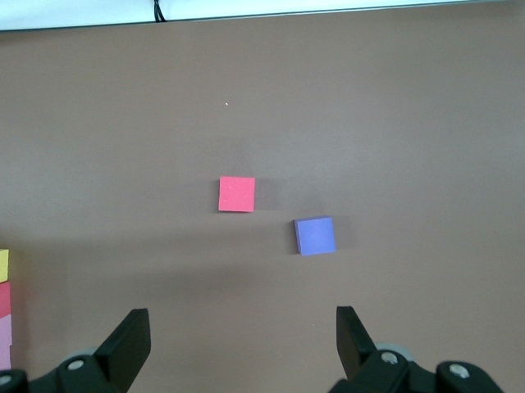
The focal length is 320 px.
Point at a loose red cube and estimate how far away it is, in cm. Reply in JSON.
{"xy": [237, 194], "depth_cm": 54.3}
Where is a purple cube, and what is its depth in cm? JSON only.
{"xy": [314, 236], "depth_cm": 54.4}
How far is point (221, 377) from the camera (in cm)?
60.4
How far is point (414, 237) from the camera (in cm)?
60.4
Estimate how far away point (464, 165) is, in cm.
60.2
